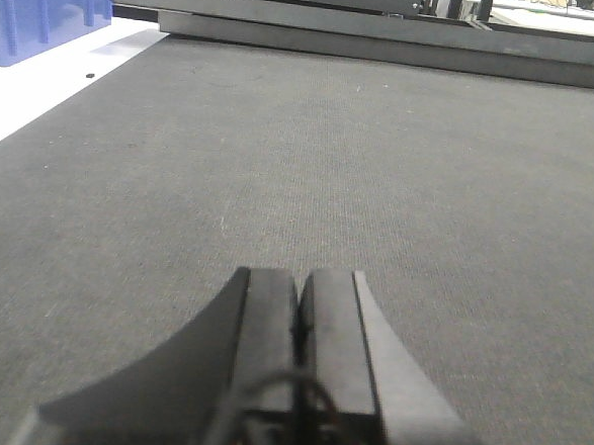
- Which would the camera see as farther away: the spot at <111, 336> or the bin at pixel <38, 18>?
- It would be the bin at pixel <38, 18>.
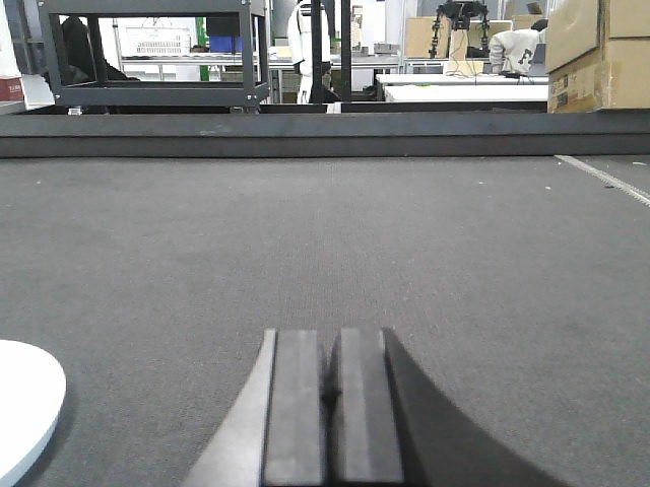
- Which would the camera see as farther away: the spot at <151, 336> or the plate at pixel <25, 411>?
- It would be the spot at <151, 336>.
